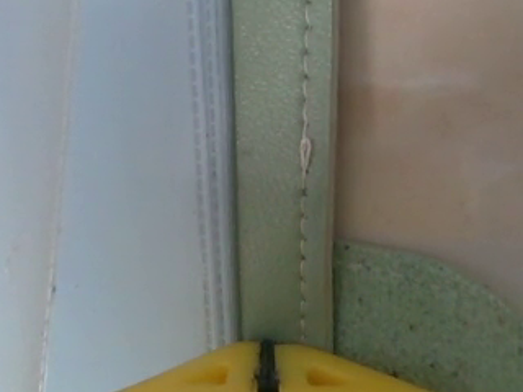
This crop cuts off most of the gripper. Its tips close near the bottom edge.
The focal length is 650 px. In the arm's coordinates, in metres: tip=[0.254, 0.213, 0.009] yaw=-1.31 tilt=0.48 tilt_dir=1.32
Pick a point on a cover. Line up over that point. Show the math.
Cover: pixel (278, 108)
Spot straight below the gripper: (278, 366)
Offset right in the picture ≈ 0.002 m
Offset up in the picture ≈ 0.040 m
Picture right, in the arm's axes = (cos(yaw), sin(yaw)) = (cos(-1.31), sin(-1.31)) = (0.258, -0.966)
Picture up, in the arm's axes = (-sin(yaw), cos(yaw)) = (0.966, 0.258)
Move = offset right · picture right + offset up · picture up = 0.002 · (0.258, -0.966) + 0.040 · (0.966, 0.258) = (0.039, 0.008) m
Goal = tip + move = (0.254, 0.213) + (0.039, 0.008) = (0.293, 0.221) m
Distance to move = √(0.039² + 0.008²) = 0.040 m
Already lined up (within 0.02 m)? 0.040 ≥ 0.02, so no
